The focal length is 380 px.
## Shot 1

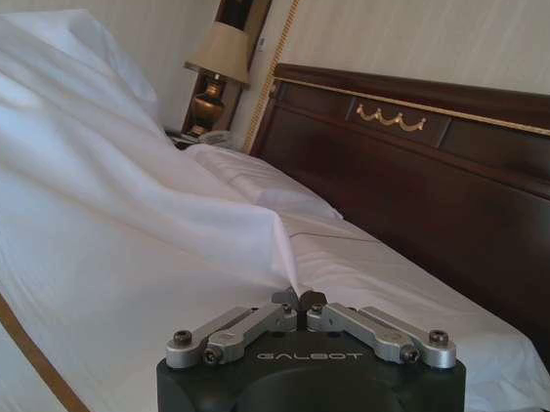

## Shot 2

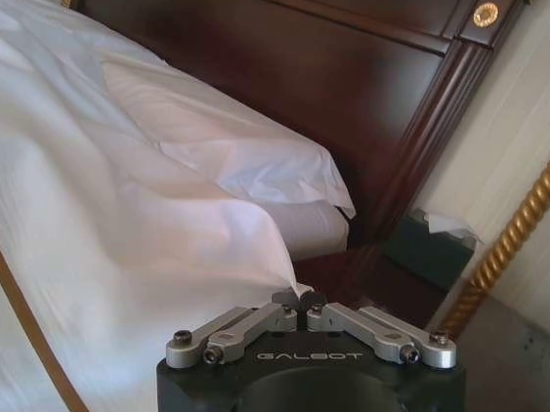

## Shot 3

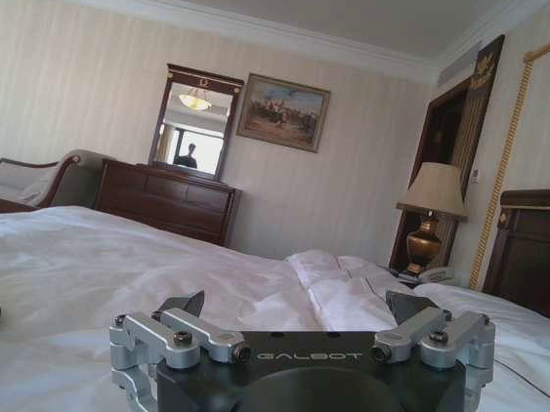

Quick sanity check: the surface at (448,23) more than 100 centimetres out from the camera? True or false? true
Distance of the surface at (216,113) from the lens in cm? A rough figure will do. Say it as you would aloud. three hundred sixty-one centimetres
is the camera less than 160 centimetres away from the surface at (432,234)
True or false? false
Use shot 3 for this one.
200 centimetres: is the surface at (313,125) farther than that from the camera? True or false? true
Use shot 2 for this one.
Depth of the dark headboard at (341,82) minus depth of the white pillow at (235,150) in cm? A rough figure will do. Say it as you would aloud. thirty-three centimetres
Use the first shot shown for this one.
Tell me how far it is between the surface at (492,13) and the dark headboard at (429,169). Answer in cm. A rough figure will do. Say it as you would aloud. forty-nine centimetres
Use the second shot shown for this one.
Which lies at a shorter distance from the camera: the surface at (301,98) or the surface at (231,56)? the surface at (301,98)
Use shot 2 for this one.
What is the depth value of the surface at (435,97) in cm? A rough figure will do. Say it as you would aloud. seventy-seven centimetres
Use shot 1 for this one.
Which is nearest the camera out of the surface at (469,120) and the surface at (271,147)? the surface at (469,120)
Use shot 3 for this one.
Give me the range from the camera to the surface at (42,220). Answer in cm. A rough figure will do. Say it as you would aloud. one hundred thirty centimetres
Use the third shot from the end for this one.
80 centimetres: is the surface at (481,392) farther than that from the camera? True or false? false
